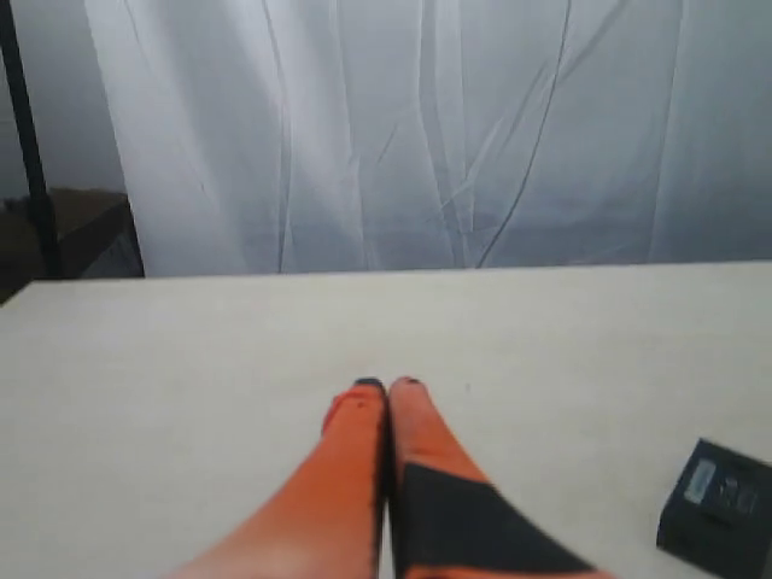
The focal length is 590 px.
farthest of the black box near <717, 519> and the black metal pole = the black metal pole
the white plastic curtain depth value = 77.6 centimetres
